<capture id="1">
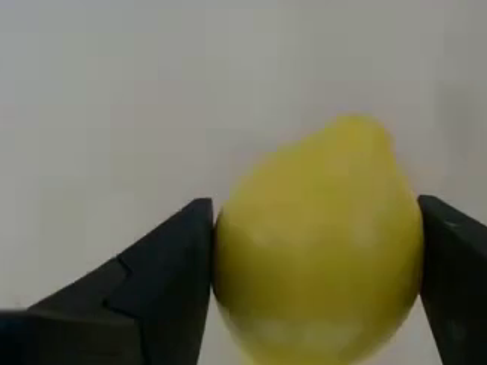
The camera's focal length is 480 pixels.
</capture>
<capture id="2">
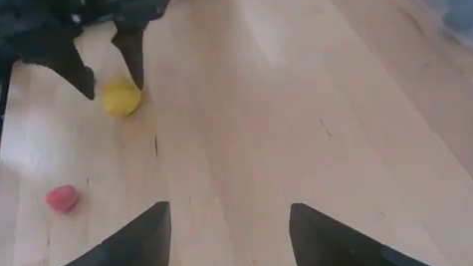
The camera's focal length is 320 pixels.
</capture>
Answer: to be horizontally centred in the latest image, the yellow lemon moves right.
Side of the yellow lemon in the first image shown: right.
